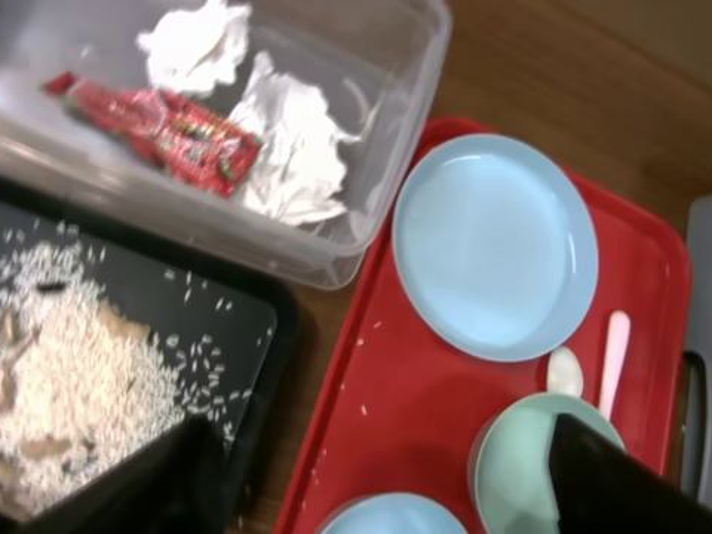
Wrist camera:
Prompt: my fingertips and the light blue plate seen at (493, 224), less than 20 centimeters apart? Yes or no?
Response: no

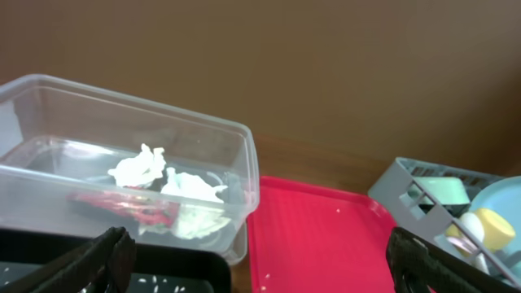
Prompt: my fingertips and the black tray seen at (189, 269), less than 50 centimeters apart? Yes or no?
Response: yes

